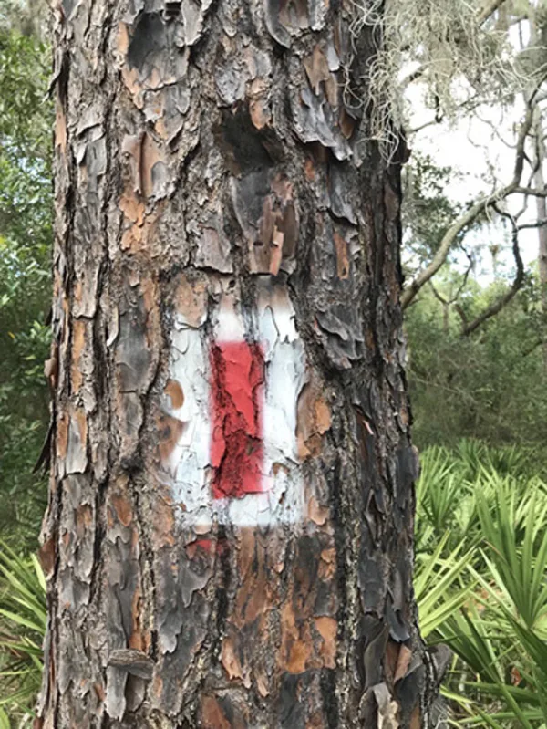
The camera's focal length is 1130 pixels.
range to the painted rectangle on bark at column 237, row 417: 42 inches.
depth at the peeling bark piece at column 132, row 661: 41 inches.
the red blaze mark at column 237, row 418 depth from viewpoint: 42 inches.
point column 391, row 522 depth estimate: 45 inches.
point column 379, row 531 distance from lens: 44 inches.
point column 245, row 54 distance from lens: 41 inches.
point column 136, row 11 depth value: 42 inches.
